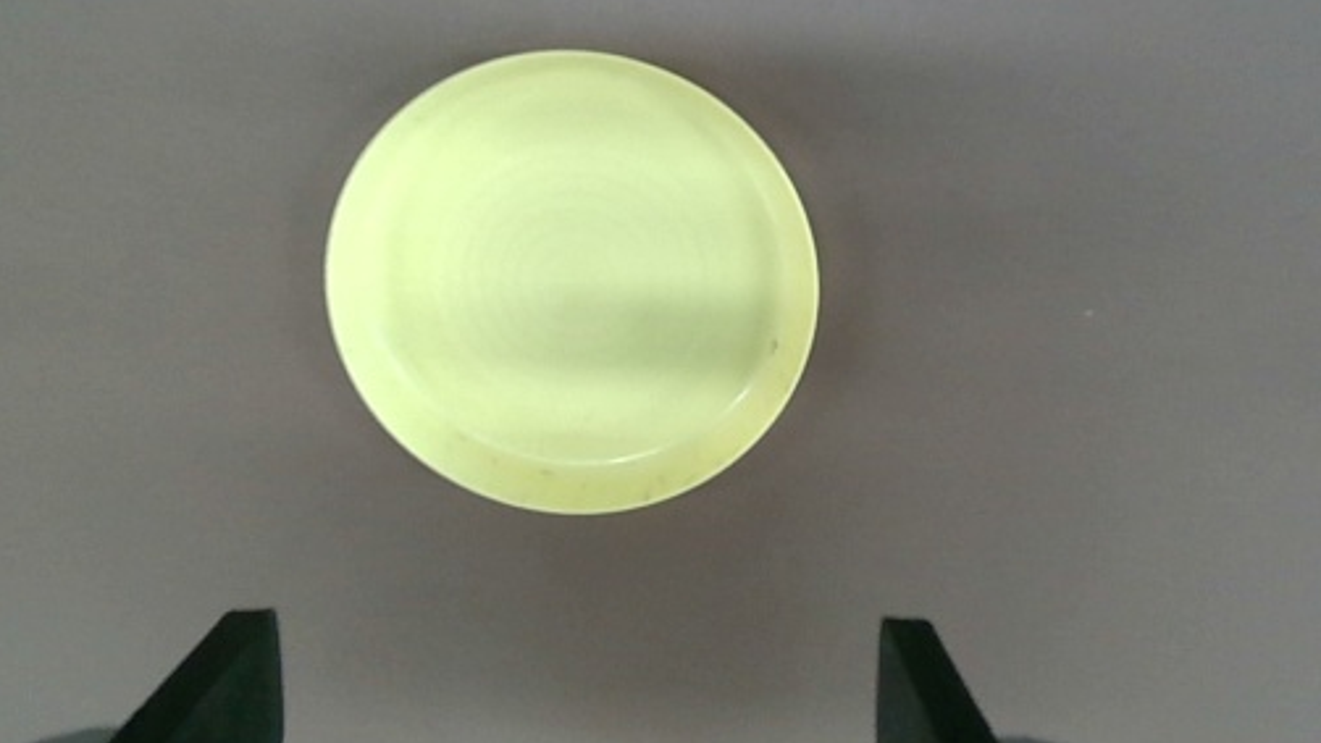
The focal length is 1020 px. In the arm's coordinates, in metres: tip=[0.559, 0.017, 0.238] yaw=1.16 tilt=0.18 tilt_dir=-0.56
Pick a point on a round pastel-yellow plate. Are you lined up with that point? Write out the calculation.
Round pastel-yellow plate: pixel (576, 263)
Where the gripper would land: (637, 241)
Offset right in the image ≈ -0.024 m
Offset up in the image ≈ -0.009 m
Image right, in the arm's axes = (cos(yaw), sin(yaw)) = (cos(1.16), sin(1.16)) = (0.399, 0.917)
Image up, in the arm's axes = (-sin(yaw), cos(yaw)) = (-0.917, 0.399)
Move = offset right × image right + offset up × image up = -0.024 × (0.399, 0.917) + (-0.009) × (-0.917, 0.399) = (-0.001, -0.026) m
Goal = tip + move = (0.559, 0.017) + (-0.001, -0.026) = (0.558, -0.009) m
Length of the move = √((-0.001)² + (-0.026)²) = 0.026 m
Lined up (within 0.02 m)? 0.026 ≥ 0.02, so no
